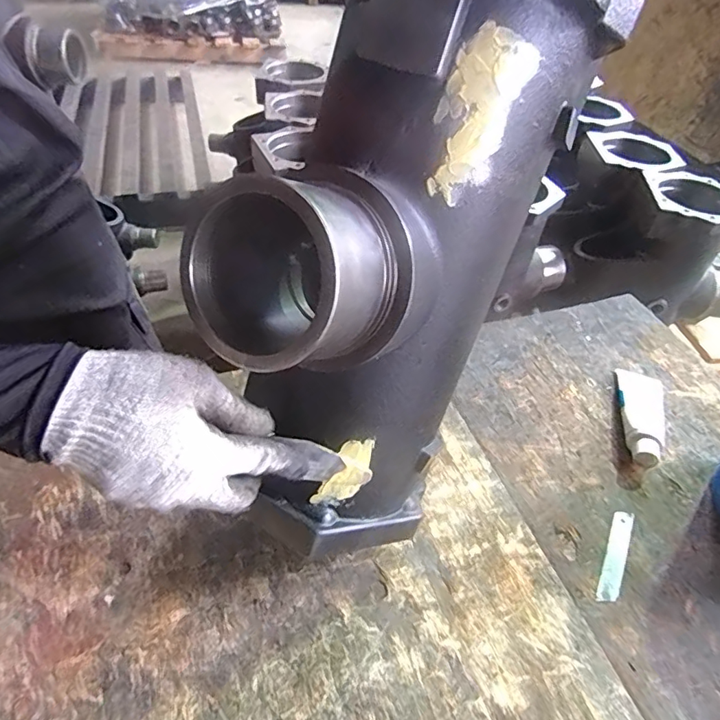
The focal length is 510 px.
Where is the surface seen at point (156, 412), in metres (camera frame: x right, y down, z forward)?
(-0.110, 0.028, 0.277)

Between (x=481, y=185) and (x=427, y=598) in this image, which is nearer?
(x=481, y=185)

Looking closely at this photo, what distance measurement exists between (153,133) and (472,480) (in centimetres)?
221.4

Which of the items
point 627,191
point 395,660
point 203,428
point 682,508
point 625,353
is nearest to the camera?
point 203,428

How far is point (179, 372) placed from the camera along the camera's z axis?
29.7 centimetres

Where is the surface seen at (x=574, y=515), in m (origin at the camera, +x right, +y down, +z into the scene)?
(0.214, 0.155, 0.509)

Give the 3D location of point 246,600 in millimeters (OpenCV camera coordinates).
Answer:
(-97, 206, 438)

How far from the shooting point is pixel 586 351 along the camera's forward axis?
0.69 m

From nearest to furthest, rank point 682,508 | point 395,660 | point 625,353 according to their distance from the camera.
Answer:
point 395,660 < point 682,508 < point 625,353

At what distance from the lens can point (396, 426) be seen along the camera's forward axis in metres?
0.37

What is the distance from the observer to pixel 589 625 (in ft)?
1.43

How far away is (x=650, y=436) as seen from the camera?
1.782ft

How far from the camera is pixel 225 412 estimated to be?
12.62 inches

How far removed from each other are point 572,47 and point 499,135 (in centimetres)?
6.5

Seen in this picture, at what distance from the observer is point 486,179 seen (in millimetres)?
311

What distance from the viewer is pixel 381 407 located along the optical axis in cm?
35.9

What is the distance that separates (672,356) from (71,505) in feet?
2.39

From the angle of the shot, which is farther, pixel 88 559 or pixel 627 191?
pixel 627 191

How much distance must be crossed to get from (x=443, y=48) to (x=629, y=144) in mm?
1029

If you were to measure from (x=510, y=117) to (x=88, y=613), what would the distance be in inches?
19.08

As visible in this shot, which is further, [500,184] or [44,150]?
[44,150]

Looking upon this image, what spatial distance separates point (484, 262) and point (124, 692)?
1.349 feet

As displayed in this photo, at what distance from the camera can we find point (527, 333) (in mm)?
705
